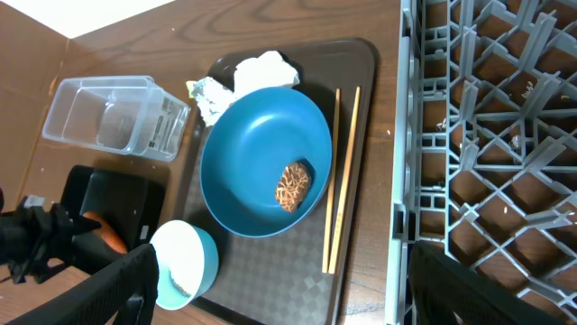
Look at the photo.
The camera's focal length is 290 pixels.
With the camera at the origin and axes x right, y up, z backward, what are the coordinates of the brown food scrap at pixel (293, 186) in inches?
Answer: (0.4, -1.3, -14.9)
